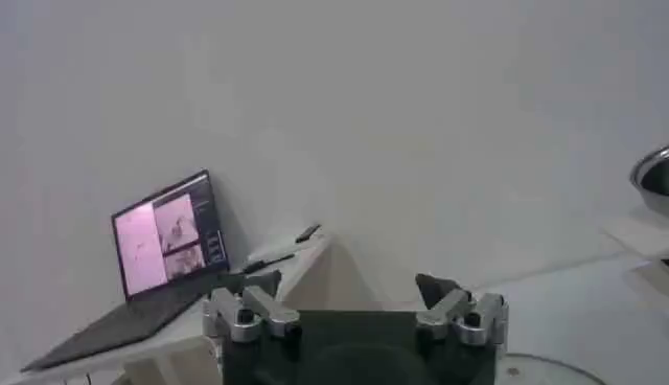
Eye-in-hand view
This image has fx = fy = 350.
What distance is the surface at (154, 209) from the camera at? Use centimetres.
89.2 centimetres from the camera.

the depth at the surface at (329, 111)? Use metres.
The depth is 0.697 metres.

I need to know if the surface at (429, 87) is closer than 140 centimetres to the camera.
yep

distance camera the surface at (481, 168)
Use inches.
The surface at (481, 168) sits about 24.7 inches away.

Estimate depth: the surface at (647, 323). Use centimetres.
Its depth is about 44.2 centimetres.

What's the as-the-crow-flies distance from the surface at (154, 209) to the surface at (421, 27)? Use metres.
They're about 0.761 metres apart.

